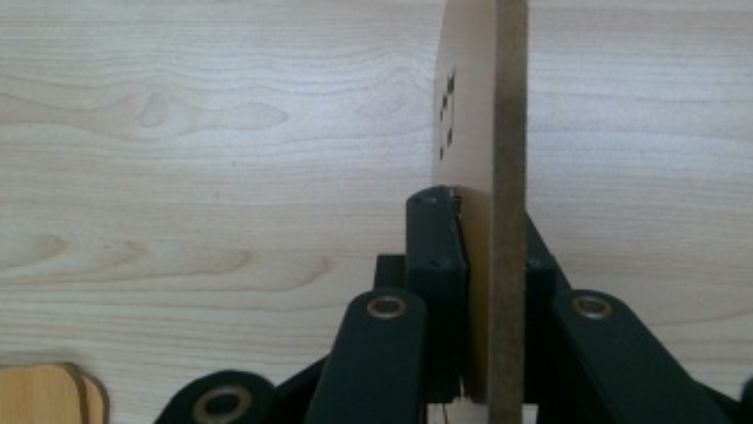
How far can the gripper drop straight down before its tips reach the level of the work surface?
79 mm
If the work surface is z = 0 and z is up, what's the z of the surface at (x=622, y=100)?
0 mm
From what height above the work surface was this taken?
192 mm
